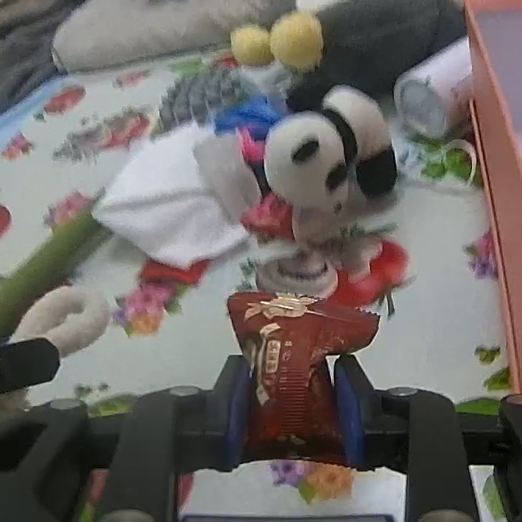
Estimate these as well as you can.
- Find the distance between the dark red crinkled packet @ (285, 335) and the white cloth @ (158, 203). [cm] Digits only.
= 27.9
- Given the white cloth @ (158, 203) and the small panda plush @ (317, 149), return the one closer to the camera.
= small panda plush
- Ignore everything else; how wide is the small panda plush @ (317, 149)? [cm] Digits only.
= 6.4
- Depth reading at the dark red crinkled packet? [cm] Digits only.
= 15.6
